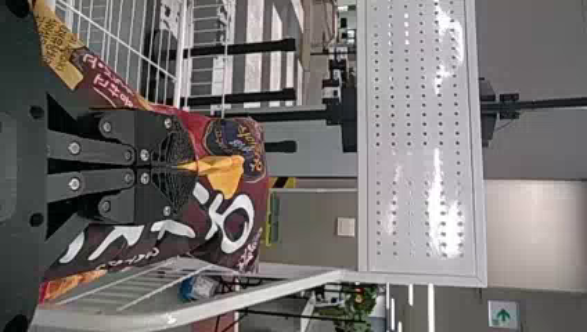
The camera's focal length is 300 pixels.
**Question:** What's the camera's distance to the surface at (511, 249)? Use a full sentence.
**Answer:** In camera coordinates, the surface at (511, 249) has a depth of 1.882 m.

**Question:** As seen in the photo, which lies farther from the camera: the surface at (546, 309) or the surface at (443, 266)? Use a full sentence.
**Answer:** Measured from the camera, the farther of the surface at (546, 309) and the surface at (443, 266) is the surface at (546, 309).

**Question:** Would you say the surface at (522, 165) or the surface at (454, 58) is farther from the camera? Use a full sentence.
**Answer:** Between the surface at (522, 165) and the surface at (454, 58), the greater distance from the camera belongs to the surface at (522, 165).

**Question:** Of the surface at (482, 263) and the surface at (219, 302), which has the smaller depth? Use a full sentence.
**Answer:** Between the surface at (482, 263) and the surface at (219, 302), the one closer to the camera is the surface at (219, 302).

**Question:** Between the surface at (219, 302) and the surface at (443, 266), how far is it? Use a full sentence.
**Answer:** Measured point to point, the surface at (443, 266) and the surface at (219, 302) are 0.338 m apart.

